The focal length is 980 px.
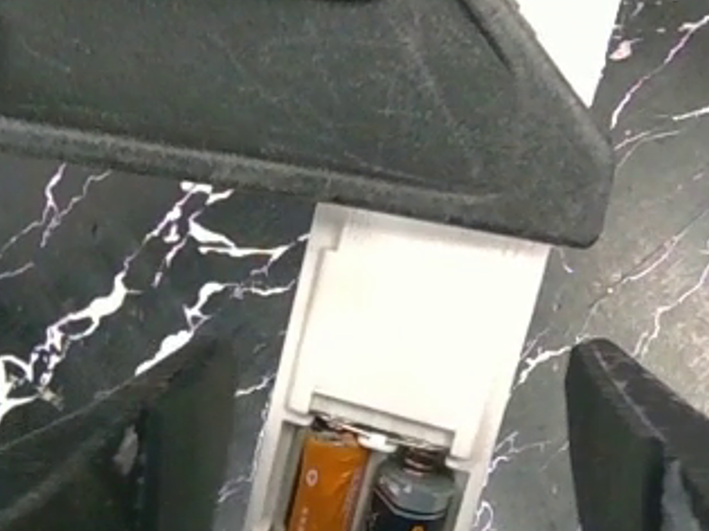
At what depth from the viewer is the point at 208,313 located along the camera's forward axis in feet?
1.32

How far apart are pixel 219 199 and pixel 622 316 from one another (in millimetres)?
169

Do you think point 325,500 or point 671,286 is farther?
point 671,286

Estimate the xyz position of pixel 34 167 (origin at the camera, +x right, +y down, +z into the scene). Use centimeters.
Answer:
(-13.4, -4.2, 42.6)

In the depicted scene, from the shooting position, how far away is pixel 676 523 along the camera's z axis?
8.1cm

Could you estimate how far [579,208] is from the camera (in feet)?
0.35

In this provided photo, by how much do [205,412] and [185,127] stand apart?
0.04 m

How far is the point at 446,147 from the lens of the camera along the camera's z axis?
108mm

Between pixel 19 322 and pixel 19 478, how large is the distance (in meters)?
0.34

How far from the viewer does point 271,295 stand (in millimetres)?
399

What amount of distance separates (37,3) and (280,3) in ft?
0.09

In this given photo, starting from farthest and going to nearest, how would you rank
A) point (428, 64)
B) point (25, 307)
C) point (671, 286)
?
point (25, 307) → point (671, 286) → point (428, 64)

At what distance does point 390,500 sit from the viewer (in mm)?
123

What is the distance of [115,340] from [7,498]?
33.0cm

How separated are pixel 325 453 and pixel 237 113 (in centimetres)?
4.3

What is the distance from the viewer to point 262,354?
0.40 m

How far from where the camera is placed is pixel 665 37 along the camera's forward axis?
14.80 inches

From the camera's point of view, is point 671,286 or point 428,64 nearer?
point 428,64

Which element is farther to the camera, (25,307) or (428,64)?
(25,307)

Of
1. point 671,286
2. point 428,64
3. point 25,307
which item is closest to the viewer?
point 428,64

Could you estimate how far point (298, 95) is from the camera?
0.357ft

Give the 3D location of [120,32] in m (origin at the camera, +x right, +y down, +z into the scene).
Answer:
(-0.025, -0.026, 0.109)

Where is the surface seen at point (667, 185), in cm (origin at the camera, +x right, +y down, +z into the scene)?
(12.2, -3.1, 37.0)
